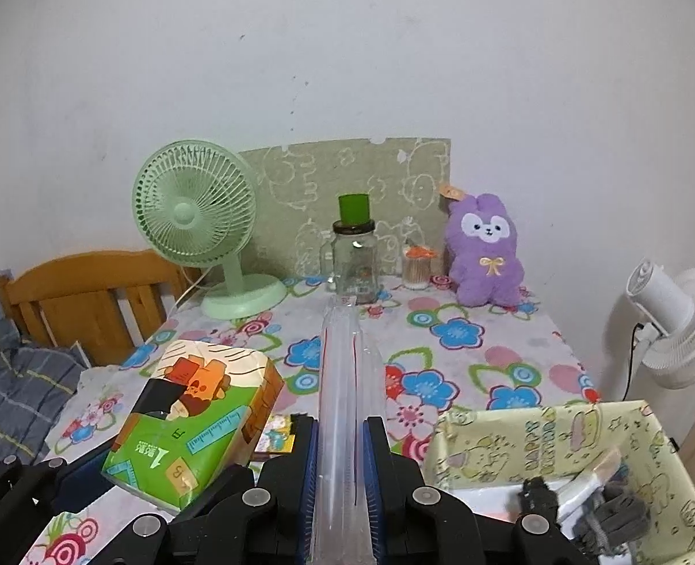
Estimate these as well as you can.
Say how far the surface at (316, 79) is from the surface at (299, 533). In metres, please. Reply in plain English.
The distance from the surface at (316, 79) to the surface at (299, 533) is 0.71 m.
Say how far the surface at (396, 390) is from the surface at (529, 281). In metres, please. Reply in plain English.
The distance from the surface at (396, 390) to the surface at (529, 281) is 0.48 m.
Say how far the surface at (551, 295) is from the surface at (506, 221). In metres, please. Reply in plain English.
The distance from the surface at (551, 295) to the surface at (506, 221) is 0.24 m.
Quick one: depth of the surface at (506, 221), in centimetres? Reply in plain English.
In camera coordinates, the surface at (506, 221) has a depth of 60 cm.
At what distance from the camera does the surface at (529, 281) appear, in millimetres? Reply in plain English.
Seen from the camera, the surface at (529, 281) lies at a depth of 706 mm.
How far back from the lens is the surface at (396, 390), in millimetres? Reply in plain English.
The distance from the camera to the surface at (396, 390) is 401 mm.
